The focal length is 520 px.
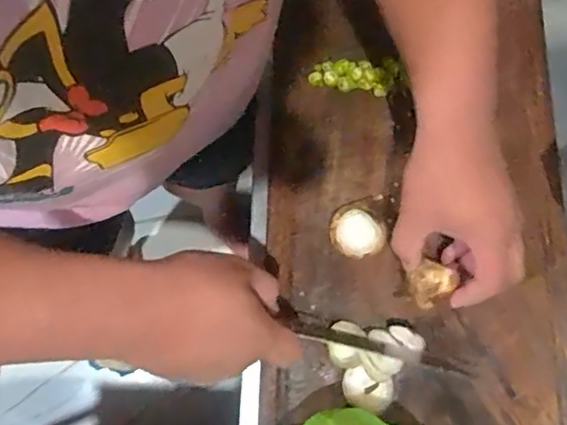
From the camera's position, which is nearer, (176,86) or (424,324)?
(176,86)

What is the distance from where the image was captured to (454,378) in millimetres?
492

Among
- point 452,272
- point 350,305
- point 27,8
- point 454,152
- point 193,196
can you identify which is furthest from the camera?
point 193,196

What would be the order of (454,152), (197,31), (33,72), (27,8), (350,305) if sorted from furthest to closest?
(350,305), (454,152), (197,31), (33,72), (27,8)

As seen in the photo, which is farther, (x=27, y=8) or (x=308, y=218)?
(x=308, y=218)

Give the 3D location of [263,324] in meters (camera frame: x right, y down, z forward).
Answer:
(-0.014, 0.083, 0.400)

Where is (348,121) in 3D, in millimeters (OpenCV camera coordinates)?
(70, -97, 551)

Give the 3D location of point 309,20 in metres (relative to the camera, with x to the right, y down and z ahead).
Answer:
(0.030, -0.218, 0.580)

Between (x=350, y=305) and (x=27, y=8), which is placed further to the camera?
(x=350, y=305)

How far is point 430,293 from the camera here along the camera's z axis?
1.518ft

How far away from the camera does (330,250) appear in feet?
1.72

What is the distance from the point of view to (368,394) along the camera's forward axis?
1.570ft

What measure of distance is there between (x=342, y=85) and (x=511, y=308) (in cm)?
28.2

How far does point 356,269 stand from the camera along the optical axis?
0.52 metres

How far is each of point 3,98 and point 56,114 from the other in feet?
0.13

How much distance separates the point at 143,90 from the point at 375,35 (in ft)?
1.11

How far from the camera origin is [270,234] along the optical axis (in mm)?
543

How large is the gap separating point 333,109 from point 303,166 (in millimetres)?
70

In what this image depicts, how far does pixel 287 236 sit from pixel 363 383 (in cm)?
15.6

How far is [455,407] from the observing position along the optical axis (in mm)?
488

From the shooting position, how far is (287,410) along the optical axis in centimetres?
49.7

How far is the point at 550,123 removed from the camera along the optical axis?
1.740ft

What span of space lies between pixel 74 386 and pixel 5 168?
3.824 ft
